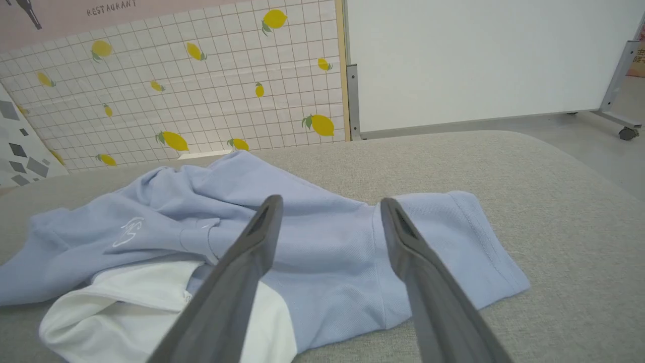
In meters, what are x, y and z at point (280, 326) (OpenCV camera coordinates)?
(-0.030, 0.106, 0.179)

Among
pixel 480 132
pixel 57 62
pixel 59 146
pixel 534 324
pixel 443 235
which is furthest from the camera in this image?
pixel 59 146

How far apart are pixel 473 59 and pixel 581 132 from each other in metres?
0.614

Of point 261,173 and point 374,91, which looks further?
point 374,91

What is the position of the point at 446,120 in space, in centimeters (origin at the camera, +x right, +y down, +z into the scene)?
(55.7, -26.7, 110.9)

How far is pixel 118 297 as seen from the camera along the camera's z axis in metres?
0.189

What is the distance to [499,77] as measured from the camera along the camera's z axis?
99.4 centimetres

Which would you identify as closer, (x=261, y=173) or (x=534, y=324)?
(x=534, y=324)

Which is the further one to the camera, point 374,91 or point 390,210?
point 374,91

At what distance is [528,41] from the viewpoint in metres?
0.914

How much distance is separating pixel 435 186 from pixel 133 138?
1.132 metres

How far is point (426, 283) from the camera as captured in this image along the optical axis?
0.228 feet

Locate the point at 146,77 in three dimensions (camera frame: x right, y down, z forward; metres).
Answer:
(-0.606, -0.355, 0.844)

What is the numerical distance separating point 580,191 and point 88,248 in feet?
1.749

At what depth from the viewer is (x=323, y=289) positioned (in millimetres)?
206

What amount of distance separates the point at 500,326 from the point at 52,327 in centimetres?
32.7

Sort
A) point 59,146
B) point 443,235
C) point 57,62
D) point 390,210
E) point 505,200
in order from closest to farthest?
point 390,210
point 443,235
point 505,200
point 57,62
point 59,146

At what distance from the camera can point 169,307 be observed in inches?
7.86

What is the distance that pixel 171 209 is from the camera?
24.8 centimetres

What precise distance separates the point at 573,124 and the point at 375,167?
4.398ft

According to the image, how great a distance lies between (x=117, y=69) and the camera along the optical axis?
825mm

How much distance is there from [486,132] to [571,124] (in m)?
1.117

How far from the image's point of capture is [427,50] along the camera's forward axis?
37.24 inches
